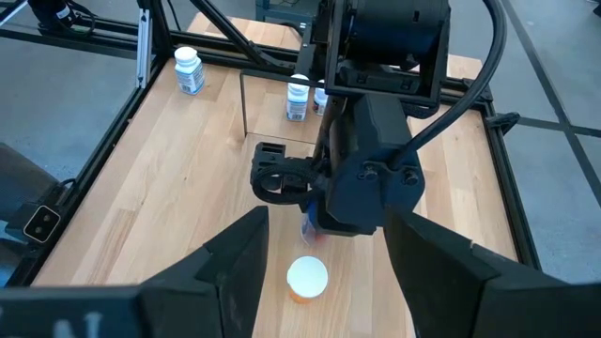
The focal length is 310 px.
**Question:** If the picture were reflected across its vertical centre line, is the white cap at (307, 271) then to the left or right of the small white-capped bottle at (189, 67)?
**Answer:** left

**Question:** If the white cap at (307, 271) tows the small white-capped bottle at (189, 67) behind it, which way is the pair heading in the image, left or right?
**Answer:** right

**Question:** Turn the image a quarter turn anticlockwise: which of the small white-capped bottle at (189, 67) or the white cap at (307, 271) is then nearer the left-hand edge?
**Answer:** the small white-capped bottle

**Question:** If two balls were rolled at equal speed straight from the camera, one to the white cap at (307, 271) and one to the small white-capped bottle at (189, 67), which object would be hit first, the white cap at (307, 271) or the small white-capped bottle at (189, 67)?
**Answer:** the white cap

